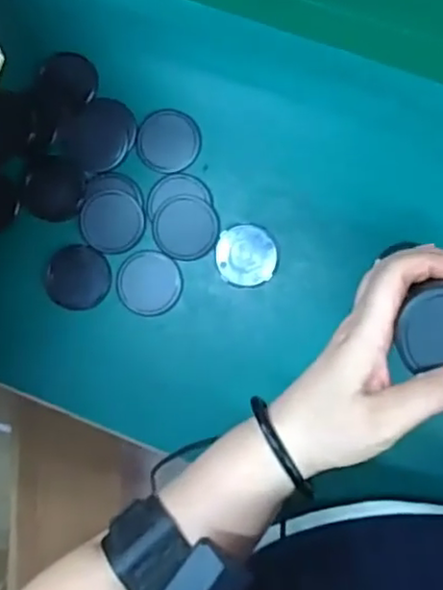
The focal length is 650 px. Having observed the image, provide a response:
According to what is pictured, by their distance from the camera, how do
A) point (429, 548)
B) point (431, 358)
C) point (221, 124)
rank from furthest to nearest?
point (221, 124) → point (429, 548) → point (431, 358)

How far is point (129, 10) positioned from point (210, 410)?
1.082ft

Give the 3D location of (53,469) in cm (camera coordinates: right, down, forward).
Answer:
(-23.2, 23.8, 94.5)

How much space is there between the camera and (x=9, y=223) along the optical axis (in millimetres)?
537

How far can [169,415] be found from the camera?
51.7cm

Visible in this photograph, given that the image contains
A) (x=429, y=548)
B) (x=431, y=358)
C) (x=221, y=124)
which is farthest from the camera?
(x=221, y=124)

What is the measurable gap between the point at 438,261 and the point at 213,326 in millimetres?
213

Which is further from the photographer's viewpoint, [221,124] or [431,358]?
[221,124]

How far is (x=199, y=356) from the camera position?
516 millimetres

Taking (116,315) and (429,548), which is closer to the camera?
(429,548)

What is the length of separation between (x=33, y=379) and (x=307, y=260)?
0.233 metres

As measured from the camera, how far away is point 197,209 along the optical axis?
51.4cm

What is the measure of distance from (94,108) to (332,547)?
14.46 inches

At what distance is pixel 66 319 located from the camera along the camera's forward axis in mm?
523

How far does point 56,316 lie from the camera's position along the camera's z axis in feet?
1.720

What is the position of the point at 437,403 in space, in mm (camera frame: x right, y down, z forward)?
(108, 53, 328)

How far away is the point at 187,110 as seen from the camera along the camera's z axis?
0.514 metres

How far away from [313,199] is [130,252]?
0.500 ft

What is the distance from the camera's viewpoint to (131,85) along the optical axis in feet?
1.698

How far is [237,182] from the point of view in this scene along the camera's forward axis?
513 mm

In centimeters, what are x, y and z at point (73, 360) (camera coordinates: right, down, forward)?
(-11.6, 5.0, 52.3)

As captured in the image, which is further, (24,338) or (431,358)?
(24,338)

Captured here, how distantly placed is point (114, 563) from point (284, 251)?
10.12 inches
